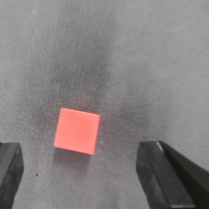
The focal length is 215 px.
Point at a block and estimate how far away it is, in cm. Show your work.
Position in the image: (77, 130)
Opposite edges: (57, 126), (97, 135)
Apparent span = √((97 - 57)² + (135 - 126)²) = 41 px
Real span ≈ 3.5 cm
Distance = focal length × real span / apparent span = 215 × 3.5 / 41 = 18.4 cm
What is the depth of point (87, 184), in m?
0.212
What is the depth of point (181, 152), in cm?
21.1
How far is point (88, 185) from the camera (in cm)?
21.2
